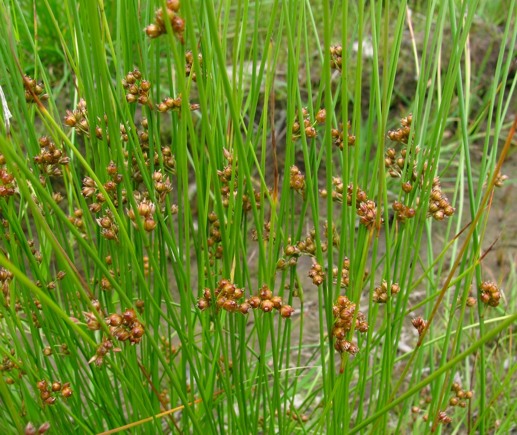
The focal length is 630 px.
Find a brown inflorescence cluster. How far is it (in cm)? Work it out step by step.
Position in the image: (237, 294)
Edge pixels: (199, 297), (293, 310)
Size in pixels = sqrt((293 - 199)^2 + (310 - 297)^2) = 95 px
Real size ≈ 2.3 cm
Distance = focal length * real size / size in pixels = 630 * 2.3 / 95 = 15.3 cm
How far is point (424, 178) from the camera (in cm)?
16.7
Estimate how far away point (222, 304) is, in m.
0.152
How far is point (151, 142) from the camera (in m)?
0.171
